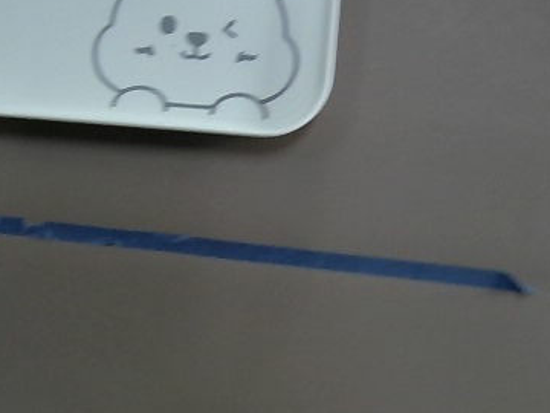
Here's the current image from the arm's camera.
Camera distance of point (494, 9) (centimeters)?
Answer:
39 cm
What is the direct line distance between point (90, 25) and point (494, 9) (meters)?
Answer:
0.22 m
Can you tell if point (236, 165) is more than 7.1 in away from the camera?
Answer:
yes
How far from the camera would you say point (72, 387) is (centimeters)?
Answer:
37 cm
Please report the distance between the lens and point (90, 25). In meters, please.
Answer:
0.39 m
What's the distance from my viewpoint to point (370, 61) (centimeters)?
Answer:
39 cm
